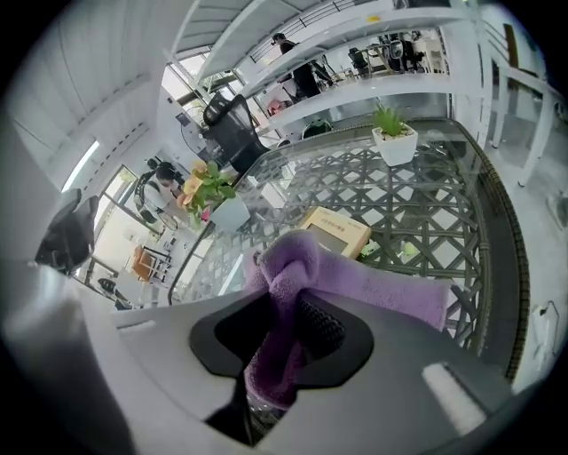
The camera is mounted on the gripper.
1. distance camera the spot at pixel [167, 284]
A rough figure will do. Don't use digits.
Two thousand eight millimetres
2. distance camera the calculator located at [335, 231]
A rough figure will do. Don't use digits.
One hundred forty-one millimetres
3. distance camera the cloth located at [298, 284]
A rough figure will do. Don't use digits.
Eighty-six millimetres
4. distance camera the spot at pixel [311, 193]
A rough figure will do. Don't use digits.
Two hundred forty-six millimetres
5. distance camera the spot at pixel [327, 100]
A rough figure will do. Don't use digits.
Seven hundred thirty millimetres
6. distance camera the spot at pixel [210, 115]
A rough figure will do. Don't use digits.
Eight hundred ninety-one millimetres
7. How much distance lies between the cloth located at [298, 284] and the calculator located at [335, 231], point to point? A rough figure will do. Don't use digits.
Seventy-nine millimetres
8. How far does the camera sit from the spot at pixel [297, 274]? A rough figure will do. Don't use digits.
Eighty-nine millimetres
